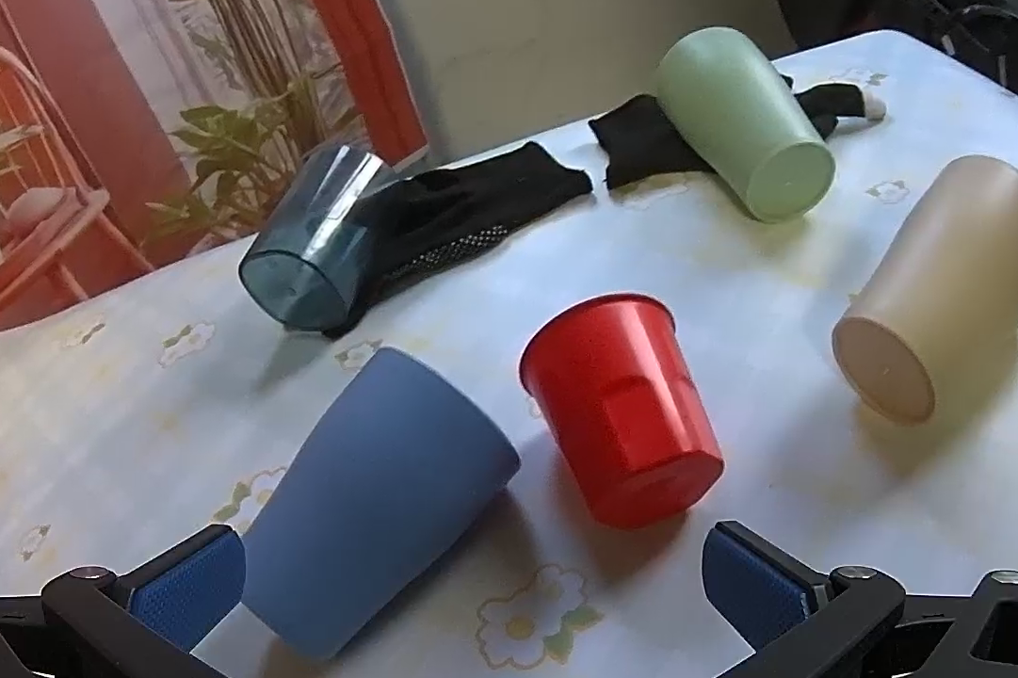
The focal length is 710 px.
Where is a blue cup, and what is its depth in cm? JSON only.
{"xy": [375, 495], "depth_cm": 22.7}
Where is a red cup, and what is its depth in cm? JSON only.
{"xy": [624, 406], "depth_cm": 22.7}
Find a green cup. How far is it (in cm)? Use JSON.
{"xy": [747, 120], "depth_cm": 32.1}
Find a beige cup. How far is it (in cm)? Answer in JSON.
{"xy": [948, 289], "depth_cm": 21.0}
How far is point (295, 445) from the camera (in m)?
0.332
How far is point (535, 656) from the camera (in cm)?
22.7
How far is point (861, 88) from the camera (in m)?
0.377
